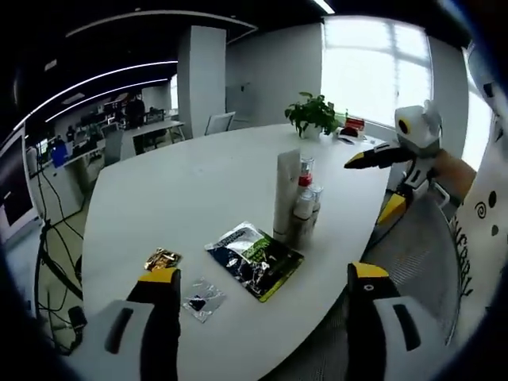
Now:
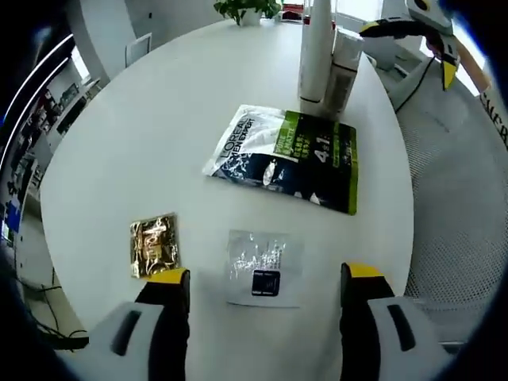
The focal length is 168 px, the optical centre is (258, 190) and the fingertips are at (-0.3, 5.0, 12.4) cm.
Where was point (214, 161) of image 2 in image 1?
[212, 244]
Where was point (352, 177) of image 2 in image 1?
[277, 284]
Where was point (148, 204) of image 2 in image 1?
[168, 243]
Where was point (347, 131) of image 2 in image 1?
[296, 257]
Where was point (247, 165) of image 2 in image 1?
[224, 254]
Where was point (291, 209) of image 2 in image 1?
[231, 282]
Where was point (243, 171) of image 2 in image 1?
[221, 256]
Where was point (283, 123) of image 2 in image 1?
[258, 241]
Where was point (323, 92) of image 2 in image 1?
[285, 229]
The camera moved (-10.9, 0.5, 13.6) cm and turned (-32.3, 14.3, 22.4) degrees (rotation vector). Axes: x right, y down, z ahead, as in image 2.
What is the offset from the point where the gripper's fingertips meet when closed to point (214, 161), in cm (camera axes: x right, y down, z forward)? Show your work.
Same point in image 1: (212, 244)
Lens distortion: small
With the camera's turn undone = (212, 244) rotated by (32.3, -14.3, -22.4) degrees = (173, 172)
Parallax in x = 173 - 214 = -41 px
Pixels from centre = 173 - 258 = -85 px
Depth = (focal length · move right - pixels from centre · move ahead) / parallax = (168 · (-10.9) - (-85) · 13.6) / (-41) = (-1831.2 - (-1156)) / (-41) = -675.2 / (-41) = 16.5 cm
Right of the camera ≈ -4.5 cm
Down from the camera ≈ -2.9 cm
From the fingertips = (right, down, depth) - fingertips = (-4.5, -2.9, 16.5) - (-0.3, 5.0, 12.4) = (-4.2, -7.9, 4.1) cm
Would closing now pinch that exact spot? no
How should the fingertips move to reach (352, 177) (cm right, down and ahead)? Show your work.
Same point in image 1: (277, 284)
Lens distortion: large, but it mostly cancels out here
With the camera's turn undone = (277, 284) rotated by (32.3, -14.3, -22.4) degrees = (248, 178)
Parallax in x = 248 - 352 = -104 px
Pixels from centre = 248 - 258 = -10 px
Depth = (focal length · move right - pixels from centre · move ahead) / parallax = (168 · (-10.9) - (-10) · 13.6) / (-104) = (-1831.2 - (-136)) / (-104) = -1695.2 / (-104) = 16.3 cm
Right of the camera ≈ 10.4 cm
Down from the camera ≈ -1.4 cm
From the fingertips = (right, down, depth) - fingertips = (10.4, -1.4, 16.3) - (-0.3, 5.0, 12.4) = (10.7, -6.4, 3.9) cm
Would closing now pinch that exact spot? no
